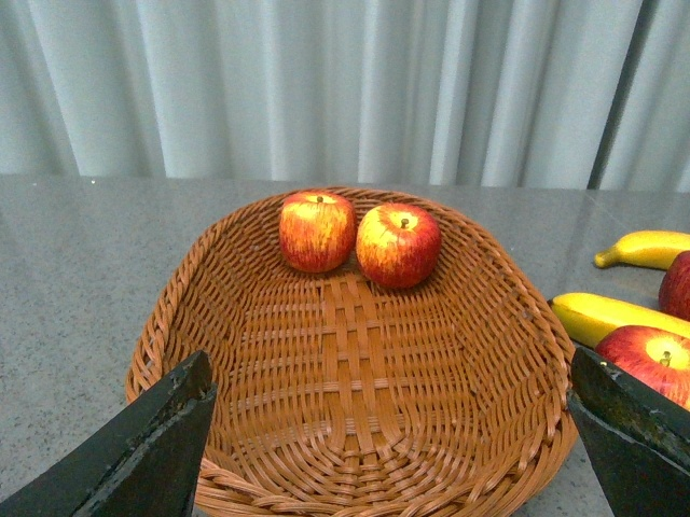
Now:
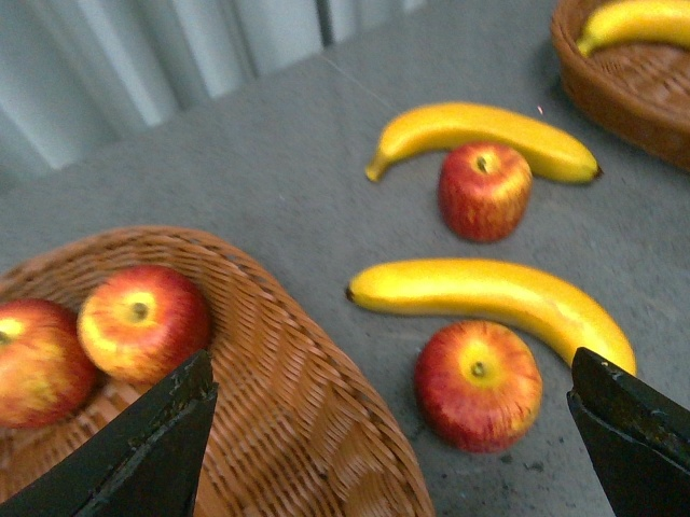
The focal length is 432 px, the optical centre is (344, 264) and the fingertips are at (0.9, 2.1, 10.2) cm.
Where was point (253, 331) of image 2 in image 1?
[465, 282]
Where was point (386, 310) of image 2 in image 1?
[578, 325]
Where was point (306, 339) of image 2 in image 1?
[515, 284]
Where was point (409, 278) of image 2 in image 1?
[611, 306]
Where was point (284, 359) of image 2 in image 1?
[484, 299]
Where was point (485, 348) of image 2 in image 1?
[678, 346]
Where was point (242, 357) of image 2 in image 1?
[441, 304]
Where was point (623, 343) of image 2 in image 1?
out of view
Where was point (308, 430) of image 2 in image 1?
[475, 357]
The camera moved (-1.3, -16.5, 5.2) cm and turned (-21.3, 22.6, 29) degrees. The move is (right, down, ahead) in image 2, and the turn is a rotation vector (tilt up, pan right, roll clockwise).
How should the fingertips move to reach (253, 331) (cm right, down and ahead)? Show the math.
In image 1: (465, 282)
Lens distortion: small
Without the rotation = (465, 282) rotated by (21.3, -22.6, -29) degrees = (250, 102)
Disparity in y = 102 - 331 = -229 px
Pixels from centre = 102 - 264 = -162 px
Depth = (focal length × move down - pixels from centre × move ahead) / disparity = (432 × (-16.5) - (-162) × 5.2) / (-229) = (-7128 - (-842.4)) / (-229) = -6285.6 / (-229) = 27.4 cm
Right of the camera = (x - centre x) × depth / focal length = (253 - 344) × 27.4 / 432 = -5.8 cm
Down from the camera = (y - centre y) × depth / focal length = (331 - 264) × 27.4 / 432 = 4.2 cm
From the fingertips = (right, down, depth) - fingertips = (-5.8, 4.2, 27.4) - (0.9, 2.1, 10.2) = (-6.7, 2.1, 17.2) cm
Between the fingers? no
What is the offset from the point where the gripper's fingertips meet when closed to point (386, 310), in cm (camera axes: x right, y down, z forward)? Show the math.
In image 1: (578, 325)
Lens distortion: small
Without the rotation = (578, 325) rotated by (21.3, -22.6, -29) degrees = (361, 95)
Disparity in y = 95 - 310 = -215 px
Pixels from centre = 95 - 264 = -169 px
Depth = (focal length × move down - pixels from centre × move ahead) / disparity = (432 × (-16.5) - (-169) × 5.2) / (-215) = (-7128 - (-878.8)) / (-215) = -6249.2 / (-215) = 29.1 cm
Right of the camera = (x - centre x) × depth / focal length = (386 - 344) × 29.1 / 432 = 2.8 cm
Down from the camera = (y - centre y) × depth / focal length = (310 - 264) × 29.1 / 432 = 3.1 cm
From the fingertips = (right, down, depth) - fingertips = (2.8, 3.1, 29.1) - (0.9, 2.1, 10.2) = (1.9, 1.0, 18.9) cm
Between the fingers? no
